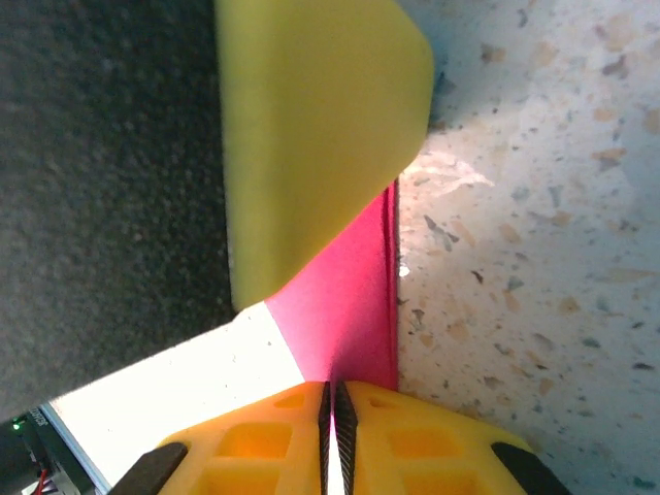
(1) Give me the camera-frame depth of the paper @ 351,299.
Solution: 3.2 in
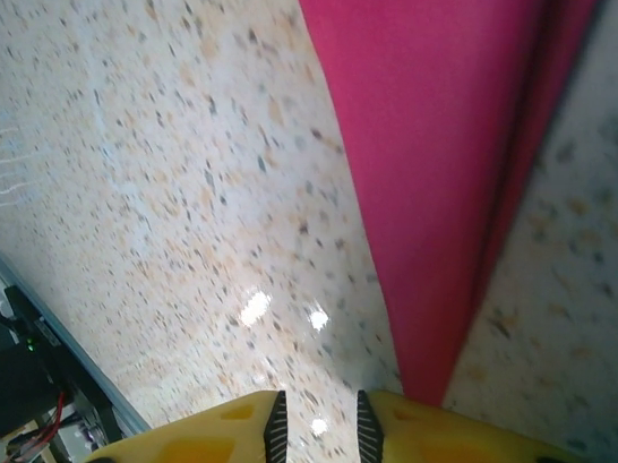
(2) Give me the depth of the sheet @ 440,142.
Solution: 2.3 in
